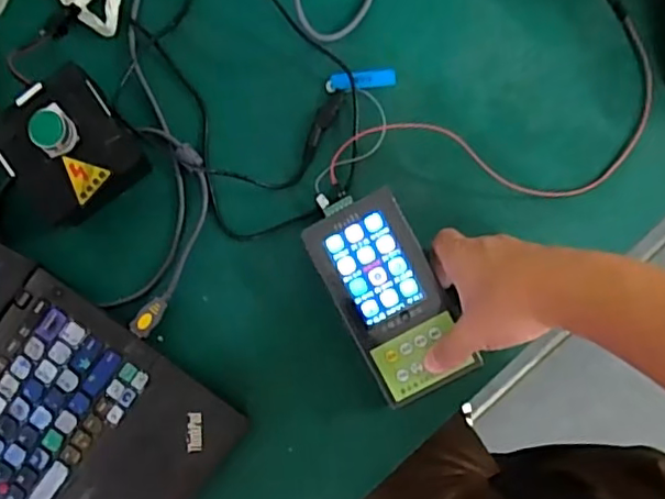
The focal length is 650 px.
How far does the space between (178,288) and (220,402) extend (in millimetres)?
98

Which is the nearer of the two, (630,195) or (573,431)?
(630,195)

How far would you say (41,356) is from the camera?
0.48m

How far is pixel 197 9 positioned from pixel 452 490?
0.48 meters

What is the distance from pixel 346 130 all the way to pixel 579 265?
22.2 cm

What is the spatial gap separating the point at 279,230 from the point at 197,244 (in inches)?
2.68

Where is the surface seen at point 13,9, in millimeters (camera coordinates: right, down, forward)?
(-266, -197, 540)

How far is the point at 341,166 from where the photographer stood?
527 millimetres

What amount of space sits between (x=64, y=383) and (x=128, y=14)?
30.0cm

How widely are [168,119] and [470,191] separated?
0.812 feet

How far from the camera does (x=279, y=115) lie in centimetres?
53.6

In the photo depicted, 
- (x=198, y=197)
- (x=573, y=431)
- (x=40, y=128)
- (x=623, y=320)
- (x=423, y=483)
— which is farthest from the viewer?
(x=573, y=431)

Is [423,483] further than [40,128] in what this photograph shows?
Yes

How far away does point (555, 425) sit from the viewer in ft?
4.18

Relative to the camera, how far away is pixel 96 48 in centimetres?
52.9

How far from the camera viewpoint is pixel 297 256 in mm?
527

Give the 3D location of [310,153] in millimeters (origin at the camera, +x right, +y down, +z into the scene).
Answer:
(-20, -74, 529)

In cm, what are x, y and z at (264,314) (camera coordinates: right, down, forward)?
(-5.7, 5.4, 52.1)

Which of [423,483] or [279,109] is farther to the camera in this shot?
[423,483]

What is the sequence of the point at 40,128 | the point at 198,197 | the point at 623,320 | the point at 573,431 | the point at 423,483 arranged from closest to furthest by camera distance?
the point at 623,320, the point at 40,128, the point at 198,197, the point at 423,483, the point at 573,431

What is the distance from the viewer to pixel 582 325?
0.37 m

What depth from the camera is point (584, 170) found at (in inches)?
21.11

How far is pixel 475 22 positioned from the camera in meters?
0.55
